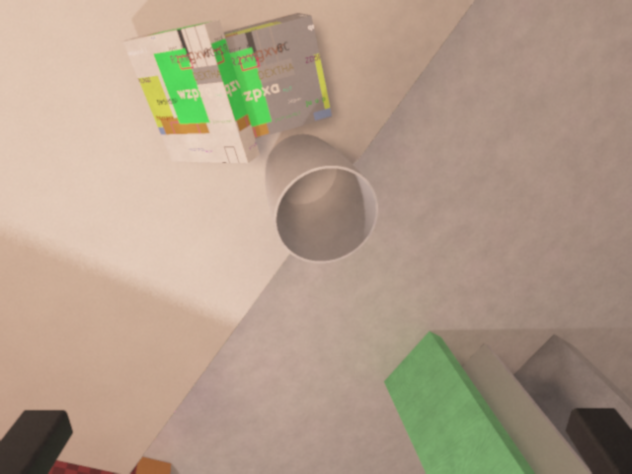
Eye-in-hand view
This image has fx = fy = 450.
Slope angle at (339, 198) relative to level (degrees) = 85
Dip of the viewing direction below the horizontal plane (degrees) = 59
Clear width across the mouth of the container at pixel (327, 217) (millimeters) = 92
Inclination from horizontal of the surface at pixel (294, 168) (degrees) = 89
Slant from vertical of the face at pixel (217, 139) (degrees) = 47
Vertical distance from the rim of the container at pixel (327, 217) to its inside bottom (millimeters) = 121
